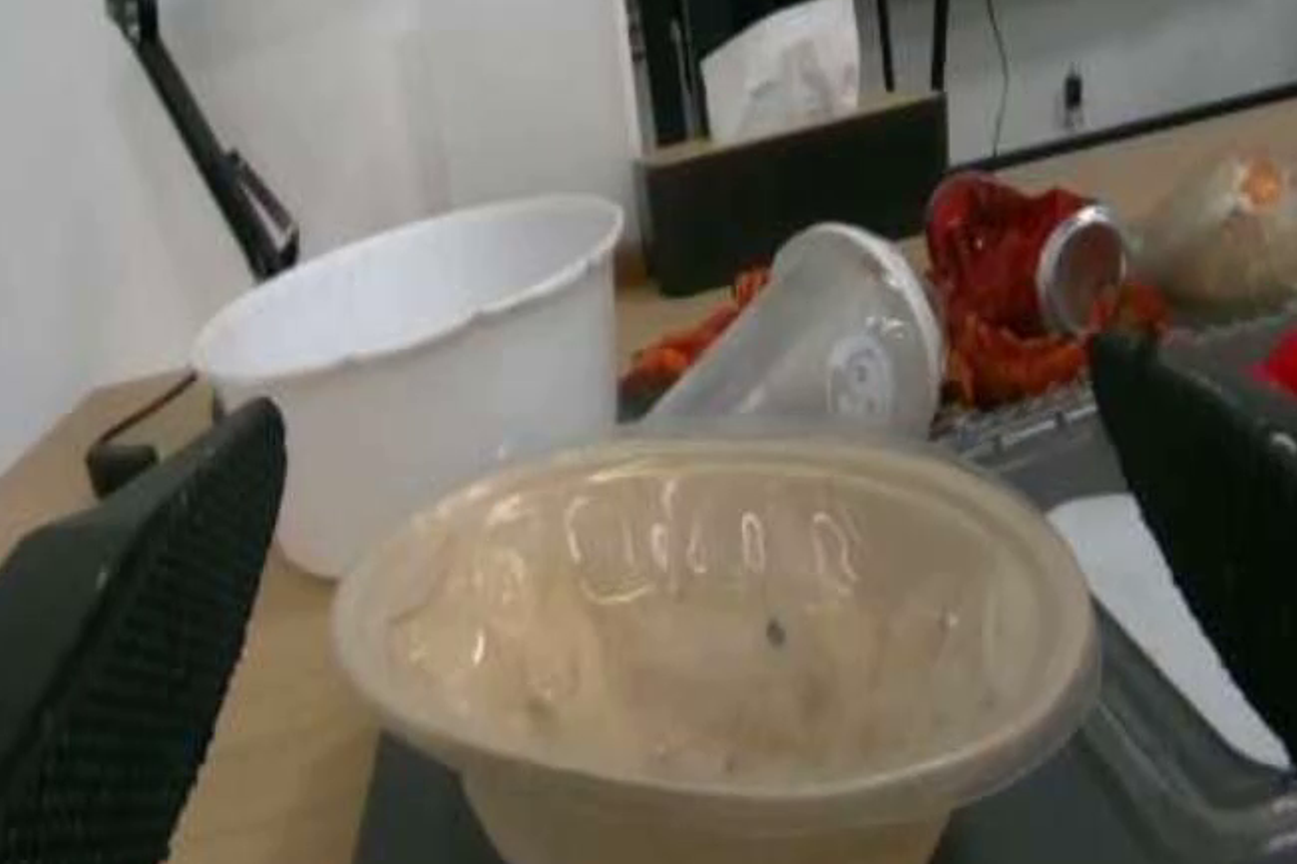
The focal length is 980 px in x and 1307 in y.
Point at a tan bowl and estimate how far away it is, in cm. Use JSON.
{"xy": [721, 661], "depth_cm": 30.3}
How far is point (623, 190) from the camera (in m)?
0.780
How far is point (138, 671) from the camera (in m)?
0.087
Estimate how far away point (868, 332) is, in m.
0.394
